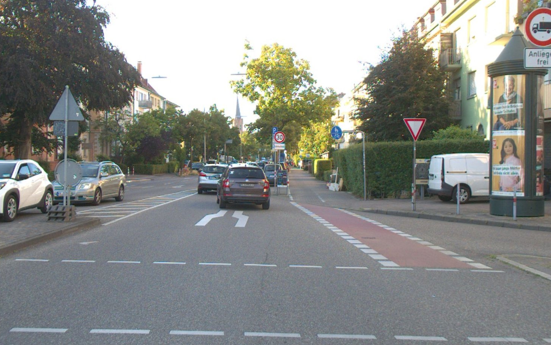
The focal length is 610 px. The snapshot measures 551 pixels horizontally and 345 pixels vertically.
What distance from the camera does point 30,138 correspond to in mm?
43779

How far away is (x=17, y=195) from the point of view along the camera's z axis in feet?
49.9

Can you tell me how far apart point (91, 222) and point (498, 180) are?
12009 millimetres

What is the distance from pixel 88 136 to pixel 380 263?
6316 centimetres

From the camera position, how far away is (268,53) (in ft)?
146

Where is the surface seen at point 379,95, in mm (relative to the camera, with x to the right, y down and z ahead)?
(6413, -4529, 37946)

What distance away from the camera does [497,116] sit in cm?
1877

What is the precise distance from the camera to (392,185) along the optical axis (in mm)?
27266

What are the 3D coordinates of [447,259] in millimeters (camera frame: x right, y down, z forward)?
(2962, 1426, 10672)

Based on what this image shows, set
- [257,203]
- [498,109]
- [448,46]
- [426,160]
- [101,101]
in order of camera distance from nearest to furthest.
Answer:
1. [498,109]
2. [257,203]
3. [426,160]
4. [448,46]
5. [101,101]

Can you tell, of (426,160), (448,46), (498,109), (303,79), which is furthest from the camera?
(303,79)

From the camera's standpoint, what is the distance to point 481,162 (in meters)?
23.4

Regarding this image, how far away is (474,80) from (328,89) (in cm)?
1433

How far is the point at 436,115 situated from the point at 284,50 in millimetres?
16064

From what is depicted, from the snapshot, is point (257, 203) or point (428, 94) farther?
point (428, 94)

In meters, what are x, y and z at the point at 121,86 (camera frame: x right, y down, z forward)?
(-11.44, -6.08, 44.60)

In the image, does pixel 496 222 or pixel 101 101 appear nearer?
pixel 496 222

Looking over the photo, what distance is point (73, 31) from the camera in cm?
3928

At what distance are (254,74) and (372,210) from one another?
27.1 meters

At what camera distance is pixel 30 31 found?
4214 cm

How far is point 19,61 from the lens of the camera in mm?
37415

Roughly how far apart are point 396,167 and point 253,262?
18403 millimetres

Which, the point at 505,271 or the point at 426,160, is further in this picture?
the point at 426,160
